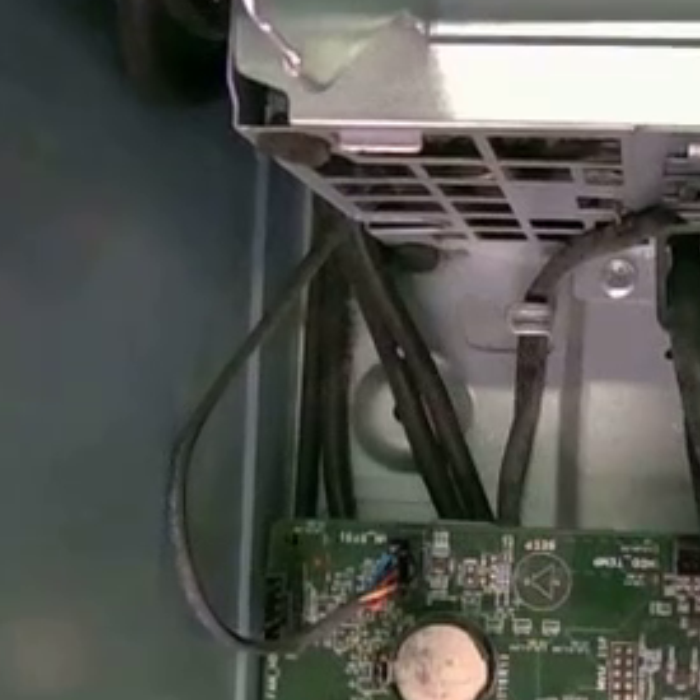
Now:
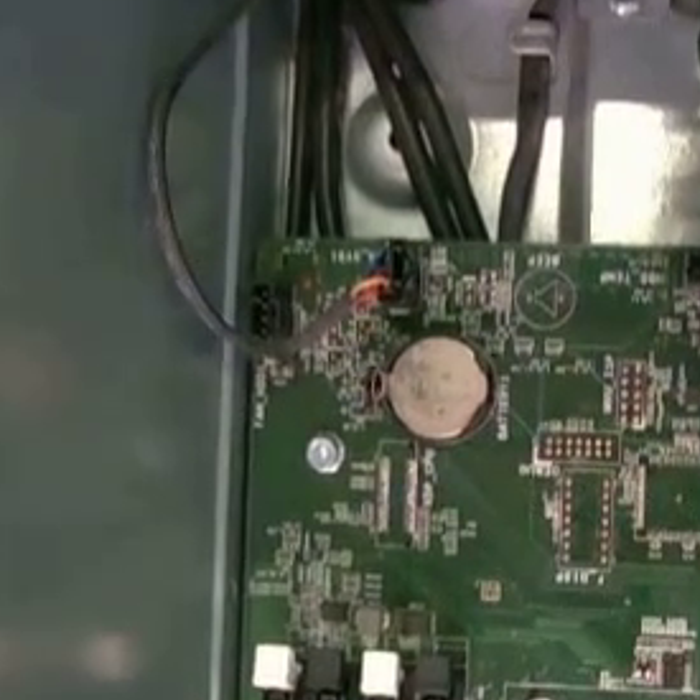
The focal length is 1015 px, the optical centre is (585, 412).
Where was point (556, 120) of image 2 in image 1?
[552, 392]
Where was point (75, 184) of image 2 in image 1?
[104, 576]
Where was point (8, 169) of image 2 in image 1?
[47, 605]
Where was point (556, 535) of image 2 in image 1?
out of view
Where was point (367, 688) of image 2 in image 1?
out of view
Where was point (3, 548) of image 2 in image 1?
out of view
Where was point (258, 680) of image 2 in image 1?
out of view
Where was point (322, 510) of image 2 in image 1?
out of view
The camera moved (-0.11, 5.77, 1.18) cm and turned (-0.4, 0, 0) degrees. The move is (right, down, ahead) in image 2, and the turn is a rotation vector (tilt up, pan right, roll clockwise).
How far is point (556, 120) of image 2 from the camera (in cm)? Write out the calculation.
In image 1: (552, 392)
Lens distortion: small
Without the rotation = (552, 392) rotated by (0.4, 0, 0) degrees = (552, 385)
Shift in y = 385 - 120 = 265 px
Pixels from centre = 385 - 412 = -27 px
Depth = (focal length * move down - pixels from centre * move ahead) / shift = (1015 * 5.77 - (-27) * 1.18) / 265 = (5856.55 - (-31.86)) / 265 = 5888.41 / 265 = 22.2 cm
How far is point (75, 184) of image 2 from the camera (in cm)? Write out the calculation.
In image 1: (104, 576)
Lens distortion: small
Without the rotation = (104, 576) rotated by (0.4, 0, 0) degrees = (105, 569)
Shift in y = 569 - 184 = 385 px
Pixels from centre = 569 - 412 = 157 px
Depth = (focal length * move down - pixels from centre * move ahead) / shift = (1015 * 5.77 - 157 * 1.18) / 385 = (5856.55 - 185.26) / 385 = 5671.29 / 385 = 14.7 cm
